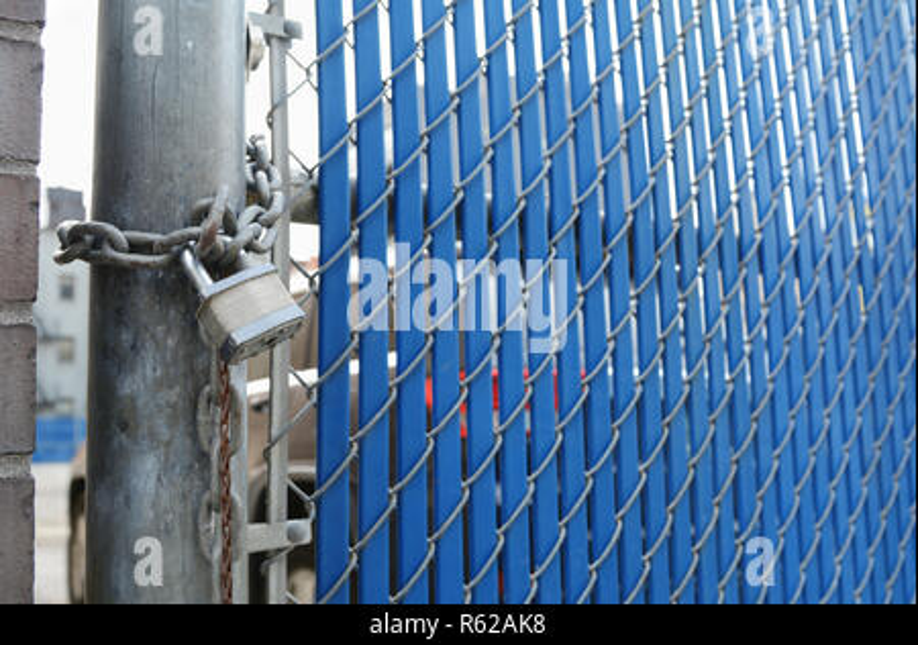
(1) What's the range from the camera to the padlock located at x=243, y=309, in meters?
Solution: approx. 0.778 m
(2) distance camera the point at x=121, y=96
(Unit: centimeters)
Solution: approx. 83.3 cm
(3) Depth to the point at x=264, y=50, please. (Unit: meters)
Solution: approx. 0.946 m
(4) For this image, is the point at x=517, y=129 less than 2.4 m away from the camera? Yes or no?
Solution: yes
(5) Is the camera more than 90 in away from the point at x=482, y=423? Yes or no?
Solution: no
